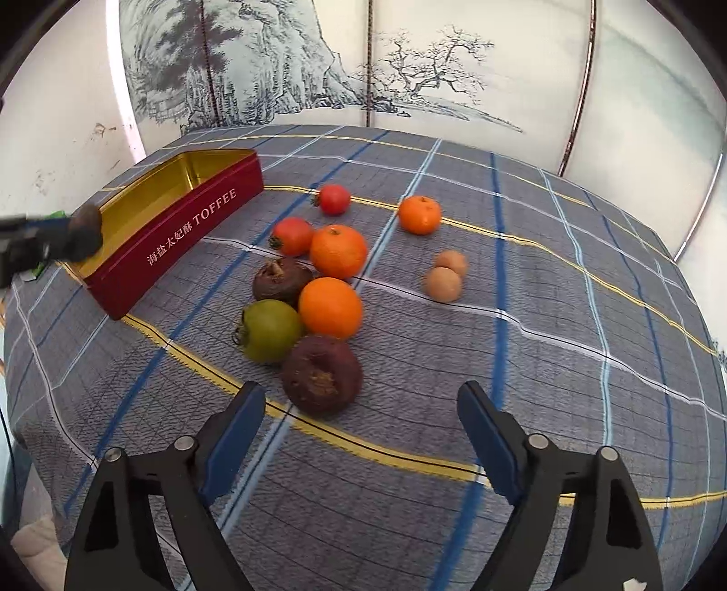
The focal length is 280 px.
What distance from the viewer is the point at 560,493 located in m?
0.04

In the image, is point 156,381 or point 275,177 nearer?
point 156,381

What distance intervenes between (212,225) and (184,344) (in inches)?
5.65

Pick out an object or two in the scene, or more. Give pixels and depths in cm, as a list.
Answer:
- tabletop (545, 318): 18.2 cm

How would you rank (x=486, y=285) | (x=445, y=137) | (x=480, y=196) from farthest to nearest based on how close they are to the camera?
(x=445, y=137), (x=480, y=196), (x=486, y=285)

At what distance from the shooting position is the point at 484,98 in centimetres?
44.4

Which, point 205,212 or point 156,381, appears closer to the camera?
point 156,381

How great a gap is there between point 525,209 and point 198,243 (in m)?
0.38

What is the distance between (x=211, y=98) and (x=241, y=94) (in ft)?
0.41

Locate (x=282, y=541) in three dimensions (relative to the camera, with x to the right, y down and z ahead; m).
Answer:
(-0.038, 0.112, 0.095)

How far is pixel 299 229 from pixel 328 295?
0.259 feet

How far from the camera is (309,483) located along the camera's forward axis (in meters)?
0.12

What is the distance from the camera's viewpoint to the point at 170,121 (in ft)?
2.17

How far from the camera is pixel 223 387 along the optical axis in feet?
0.48

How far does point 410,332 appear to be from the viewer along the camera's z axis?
6.91 inches

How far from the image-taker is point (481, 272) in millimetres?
213

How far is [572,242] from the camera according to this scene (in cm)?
25.7

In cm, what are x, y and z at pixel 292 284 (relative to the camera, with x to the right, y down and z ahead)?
(-4.3, -1.5, 17.0)
